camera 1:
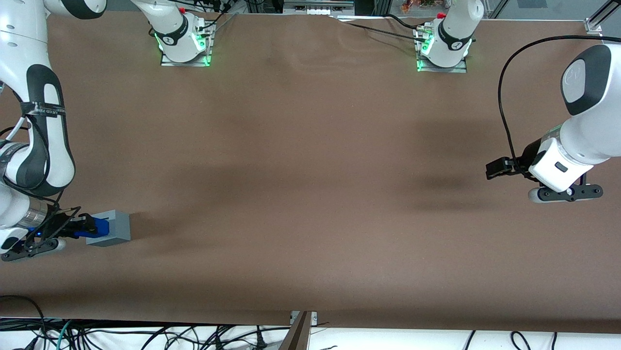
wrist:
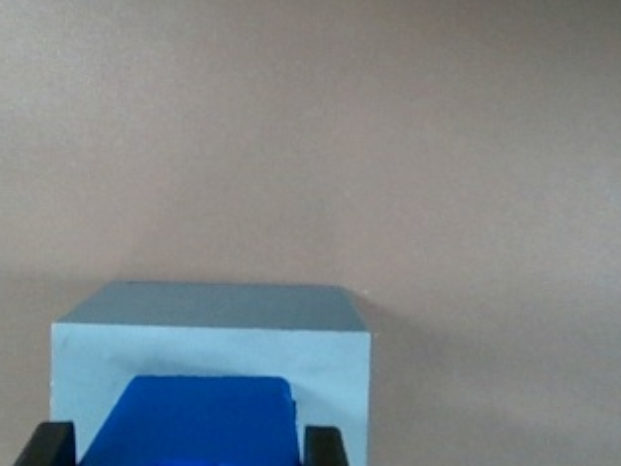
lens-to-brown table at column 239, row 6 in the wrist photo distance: 28.3 centimetres
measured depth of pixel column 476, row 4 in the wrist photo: 28.9 centimetres
